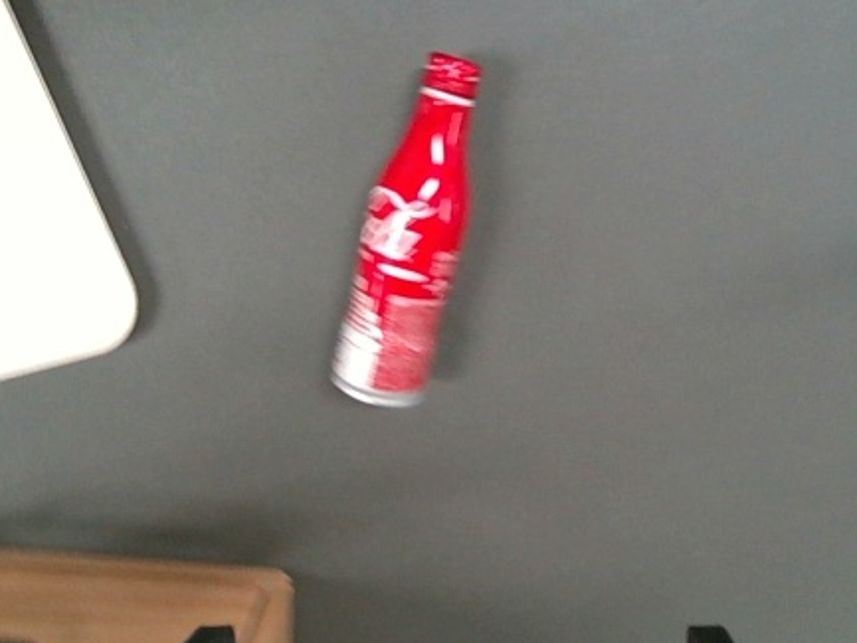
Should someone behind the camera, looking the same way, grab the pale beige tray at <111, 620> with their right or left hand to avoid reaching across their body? Left.
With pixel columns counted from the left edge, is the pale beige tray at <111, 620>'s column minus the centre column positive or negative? Negative.
